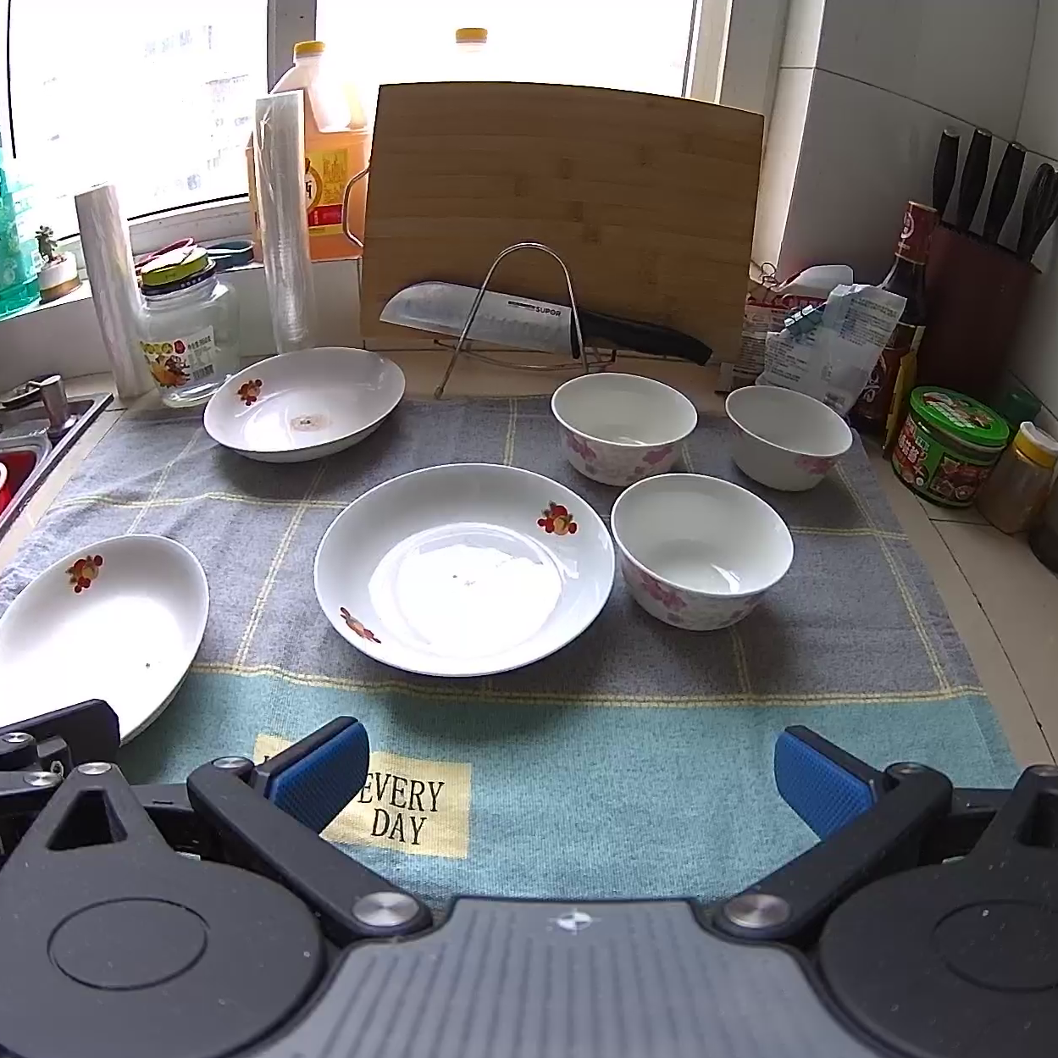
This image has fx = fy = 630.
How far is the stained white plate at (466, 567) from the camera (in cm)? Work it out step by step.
True size ≈ 18.2 cm
Edges: (313, 570), (613, 570)
Apparent size = 613 − 313 = 300 px
Depth = focal length × true size / apparent size = 630 × 18.2 / 300 = 38.2 cm
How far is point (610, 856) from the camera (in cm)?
28.3
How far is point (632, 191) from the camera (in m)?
0.487
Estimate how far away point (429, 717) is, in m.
0.331
